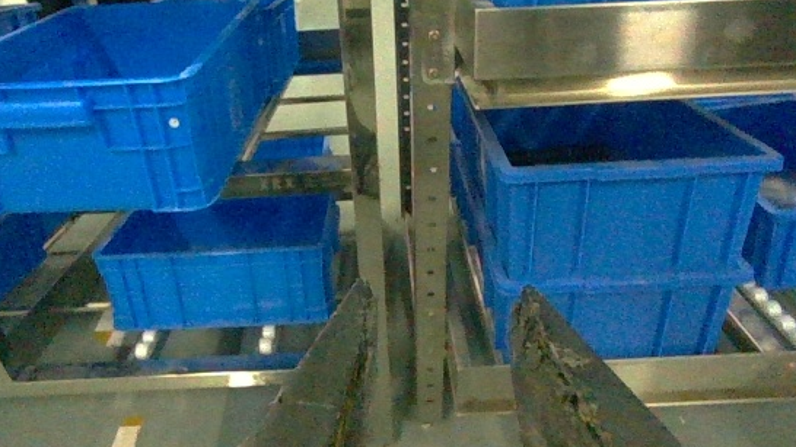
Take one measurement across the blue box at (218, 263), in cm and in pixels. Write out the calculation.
Real size ~ 41.5 cm
Endpoints: (100, 269), (333, 258)
Apparent size = sqrt((333 - 100)**2 + (269 - 258)**2) = 233 px
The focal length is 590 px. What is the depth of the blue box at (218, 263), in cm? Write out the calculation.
Distance = focal length * real size / apparent size = 590 * 41.5 / 233 = 105.1 cm
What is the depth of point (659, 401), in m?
0.894
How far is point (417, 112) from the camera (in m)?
0.765
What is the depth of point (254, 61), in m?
0.926
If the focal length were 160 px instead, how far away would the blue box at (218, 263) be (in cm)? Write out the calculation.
Distance = focal length * real size / apparent size = 160 * 41.5 / 233 = 28.5 cm
